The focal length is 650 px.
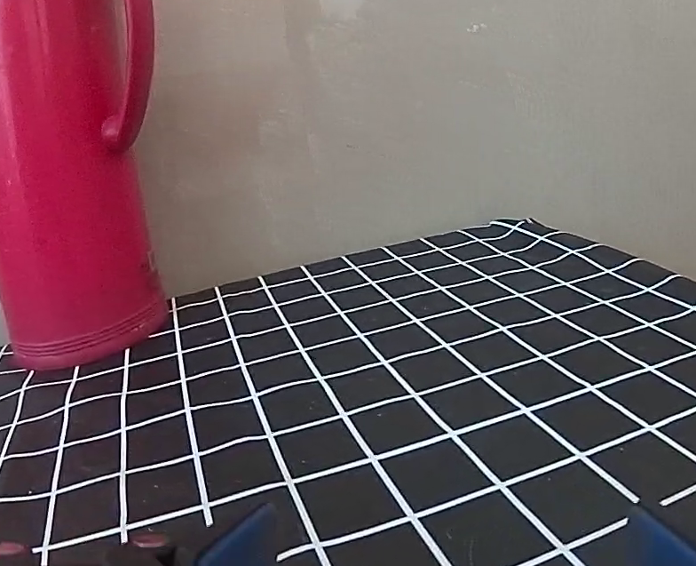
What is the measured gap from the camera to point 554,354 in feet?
1.170

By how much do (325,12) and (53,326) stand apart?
13.82 inches

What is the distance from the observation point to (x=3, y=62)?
399 mm

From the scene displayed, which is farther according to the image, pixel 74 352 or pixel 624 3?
pixel 624 3

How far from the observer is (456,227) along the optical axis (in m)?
0.653

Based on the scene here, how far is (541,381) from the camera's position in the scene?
32.9cm

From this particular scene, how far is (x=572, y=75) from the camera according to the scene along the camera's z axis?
0.647 metres

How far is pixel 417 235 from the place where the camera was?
0.645 m

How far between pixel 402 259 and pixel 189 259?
19.0 cm

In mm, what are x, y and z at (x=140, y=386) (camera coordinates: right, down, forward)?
(-132, 62, 399)

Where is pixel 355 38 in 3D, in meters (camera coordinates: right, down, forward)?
(0.001, -0.224, 0.580)

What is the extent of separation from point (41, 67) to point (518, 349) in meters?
0.367

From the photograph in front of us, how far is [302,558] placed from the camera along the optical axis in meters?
0.231

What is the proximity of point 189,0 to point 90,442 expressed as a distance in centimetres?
38.1

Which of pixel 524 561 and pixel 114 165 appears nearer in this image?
pixel 524 561

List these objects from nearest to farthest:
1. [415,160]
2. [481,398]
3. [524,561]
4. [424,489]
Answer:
[524,561], [424,489], [481,398], [415,160]

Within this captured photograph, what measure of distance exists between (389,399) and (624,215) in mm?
491

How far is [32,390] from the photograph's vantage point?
421 millimetres

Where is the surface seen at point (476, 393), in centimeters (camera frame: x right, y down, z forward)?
(6.5, 5.6, 32.9)

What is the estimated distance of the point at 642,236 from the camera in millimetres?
722

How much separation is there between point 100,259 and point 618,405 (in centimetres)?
35.3

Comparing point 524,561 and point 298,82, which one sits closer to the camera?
point 524,561

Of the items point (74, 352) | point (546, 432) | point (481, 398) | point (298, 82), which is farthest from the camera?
point (298, 82)
